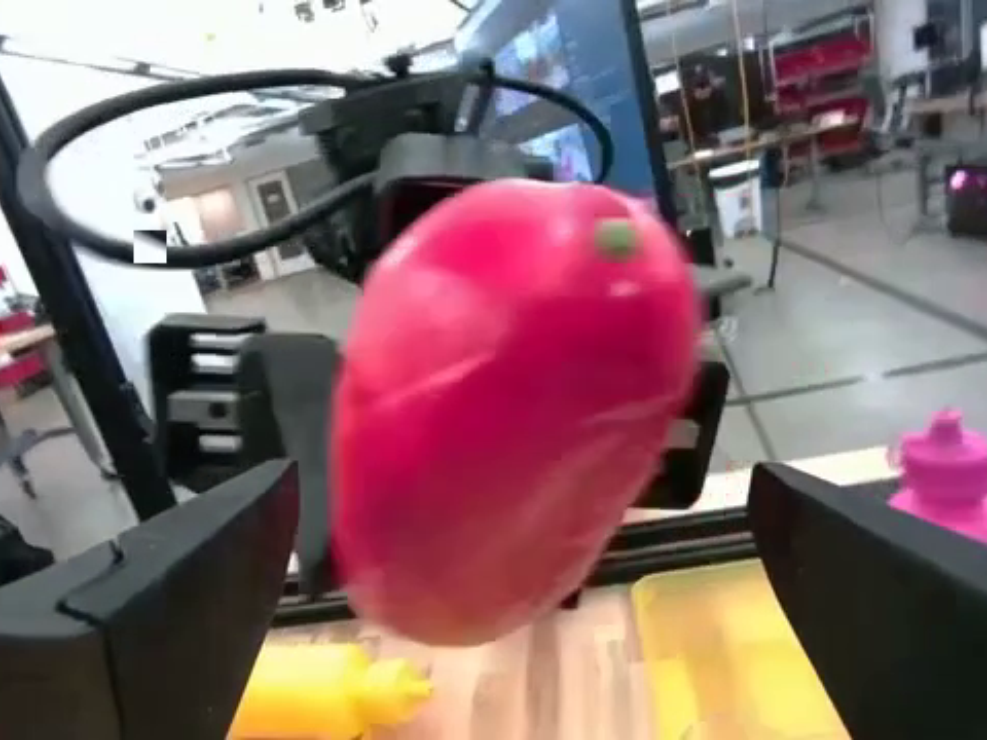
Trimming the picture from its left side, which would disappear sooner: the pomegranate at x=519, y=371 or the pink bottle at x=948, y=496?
The pomegranate
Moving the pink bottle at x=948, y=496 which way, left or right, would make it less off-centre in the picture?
Left
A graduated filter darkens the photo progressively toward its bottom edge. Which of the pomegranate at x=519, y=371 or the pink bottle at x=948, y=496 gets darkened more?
The pink bottle
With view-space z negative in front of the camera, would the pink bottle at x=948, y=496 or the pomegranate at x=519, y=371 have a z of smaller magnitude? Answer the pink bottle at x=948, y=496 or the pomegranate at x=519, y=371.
The pomegranate
